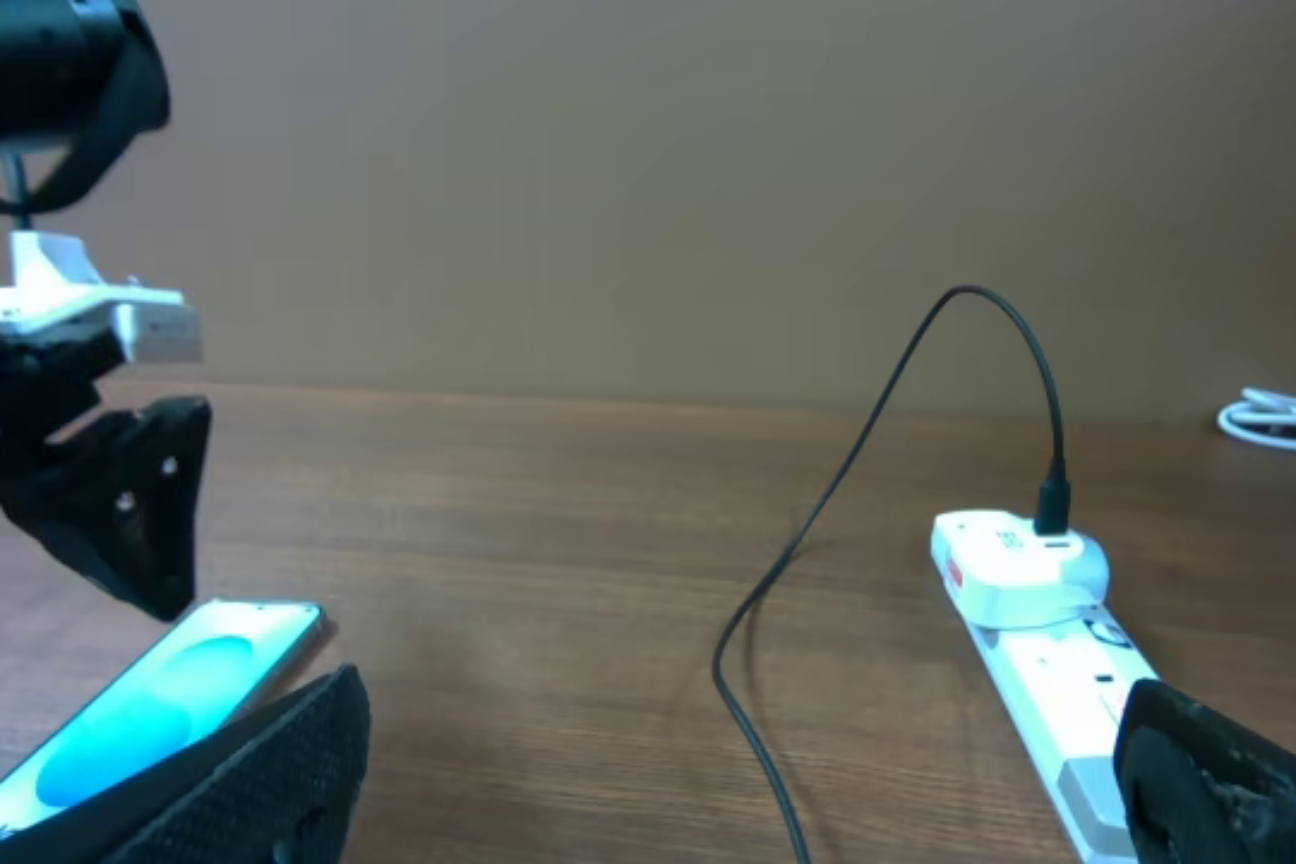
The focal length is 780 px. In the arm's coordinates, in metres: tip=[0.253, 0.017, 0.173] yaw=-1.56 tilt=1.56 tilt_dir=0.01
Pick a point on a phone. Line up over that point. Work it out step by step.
Phone: pixel (226, 651)
Spot straight below the gripper: below the image
Error right in the image: about -0.245 m
Error up in the image: about 0.214 m
Image right, in the arm's axes = (cos(yaw), sin(yaw)) = (cos(-1.56), sin(-1.56)) = (0.011, -1.000)
Image up, in the arm's axes = (-sin(yaw), cos(yaw)) = (1.000, 0.011)
Move = error right * image right + error up * image up = -0.245 * (0.011, -1.000) + 0.214 * (1.000, 0.011) = (0.211, 0.247) m
New position = tip + move = (0.253, 0.017) + (0.211, 0.247) = (0.464, 0.264) m
Distance to move = sqrt(0.211^2 + 0.247^2) = 0.325 m
Already lined up (within 0.02 m)? 0.325 >= 0.02, so no
